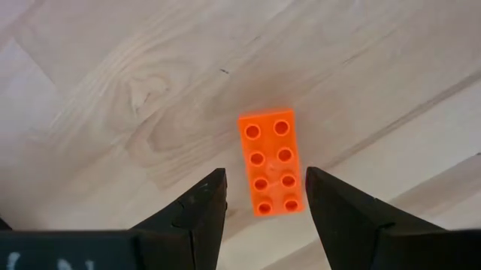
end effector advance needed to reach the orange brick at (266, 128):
1.4 centimetres.
